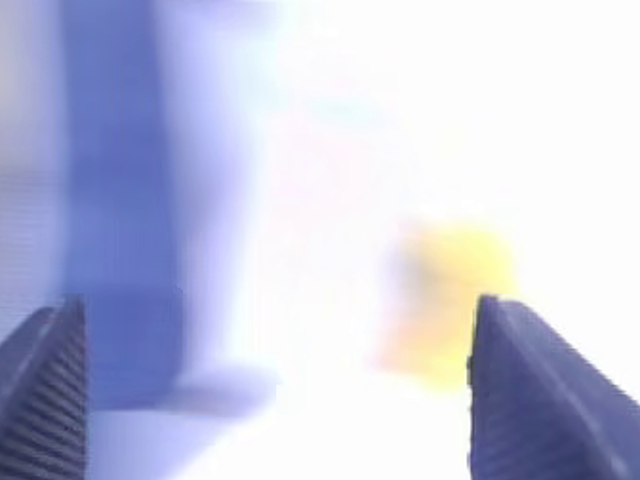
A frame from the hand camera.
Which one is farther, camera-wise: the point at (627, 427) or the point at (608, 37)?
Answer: The point at (608, 37).
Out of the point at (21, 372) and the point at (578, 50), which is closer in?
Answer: The point at (21, 372).
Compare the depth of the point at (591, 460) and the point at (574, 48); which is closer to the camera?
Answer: The point at (591, 460).
